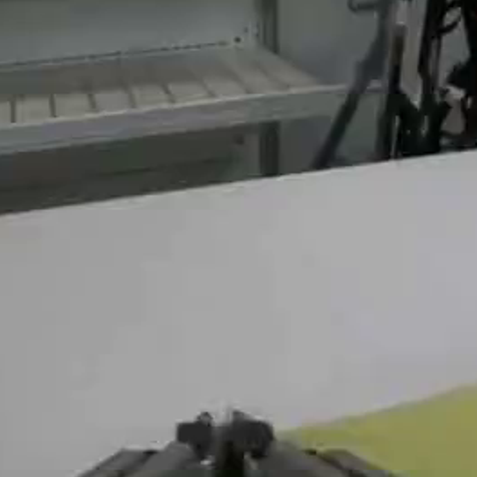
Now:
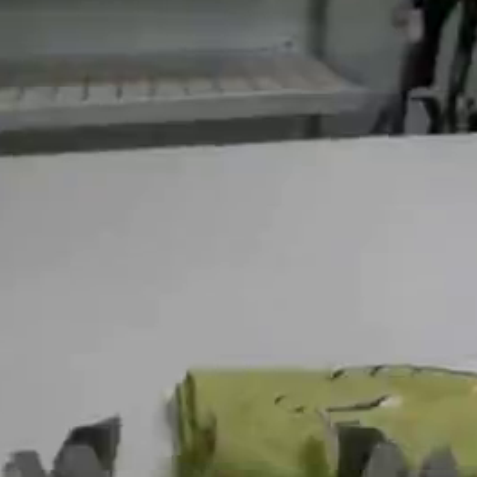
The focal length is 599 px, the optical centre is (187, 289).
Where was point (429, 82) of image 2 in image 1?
[397, 72]
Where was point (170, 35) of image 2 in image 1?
[102, 35]
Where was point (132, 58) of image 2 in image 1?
[61, 65]
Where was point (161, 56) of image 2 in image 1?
[94, 61]
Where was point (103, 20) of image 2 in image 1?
[22, 23]
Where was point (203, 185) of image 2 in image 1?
[213, 258]
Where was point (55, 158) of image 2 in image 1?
out of view
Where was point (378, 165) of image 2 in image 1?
[438, 204]
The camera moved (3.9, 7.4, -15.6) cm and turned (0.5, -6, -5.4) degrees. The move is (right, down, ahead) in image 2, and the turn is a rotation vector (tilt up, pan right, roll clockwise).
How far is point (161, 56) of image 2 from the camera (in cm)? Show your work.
Same point in image 1: (94, 61)
Lens distortion: small
Corrected for the turn = (94, 61) rotated by (-0.5, 6, 5.4) degrees = (179, 64)
Shift in x = 179 - 161 = 18 px
Pixels from centre = 179 - 187 = -8 px
Depth = (focal length × move right - pixels from centre × move ahead) / shift = (599 × 3.9 - (-8) × (-15.6)) / 18 = (2336.1 - 124.8) / 18 = 2211.3 / 18 = 122.9 cm
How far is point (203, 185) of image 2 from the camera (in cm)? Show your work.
Same point in image 1: (213, 258)
Lens distortion: small
Corrected for the turn = (213, 258) rotated by (-0.5, 6, 5.4) degrees = (279, 269)
Shift in y = 269 - 185 = 84 px
Pixels from centre = 269 - 289 = -20 px
Depth = (focal length × move down - pixels from centre × move ahead) / shift = (599 × 7.4 - (-20) × (-15.6)) / 84 = (4432.6 - 312) / 84 = 4120.6 / 84 = 49.1 cm
